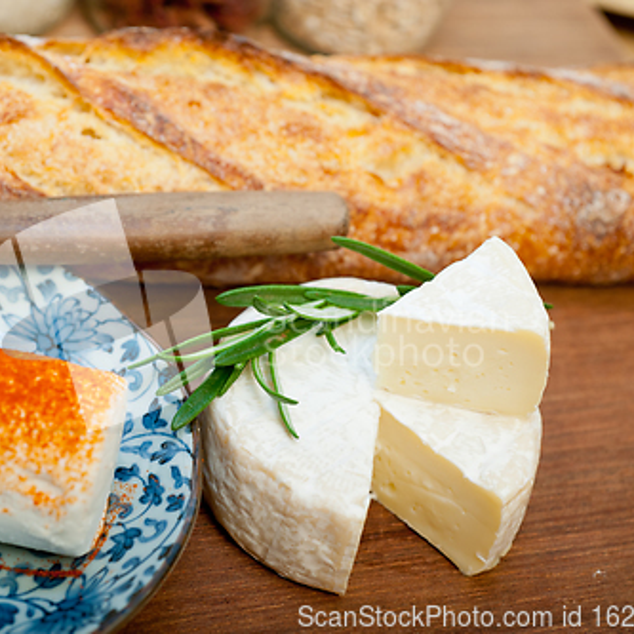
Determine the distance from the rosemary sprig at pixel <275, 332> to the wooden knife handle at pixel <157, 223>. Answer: I get 0.053 meters.
